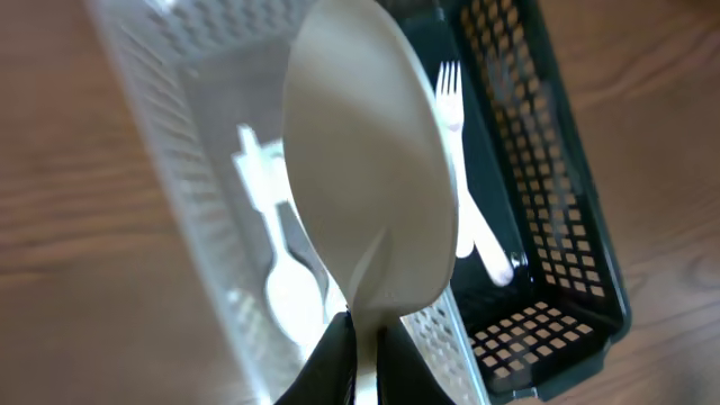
Query: How far away from the viewer does the bin near (169, 169) sit? Answer in a sentence.
Result: The bin near (169, 169) lies at roughly 19.7 centimeters from the camera.
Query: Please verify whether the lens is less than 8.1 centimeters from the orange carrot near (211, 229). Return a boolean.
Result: I can't spot any orange carrot.
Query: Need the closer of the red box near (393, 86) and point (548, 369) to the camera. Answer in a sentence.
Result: This photo doesn't show any red box.
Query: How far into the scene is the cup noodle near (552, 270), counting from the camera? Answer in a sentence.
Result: I don't see a cup noodle.
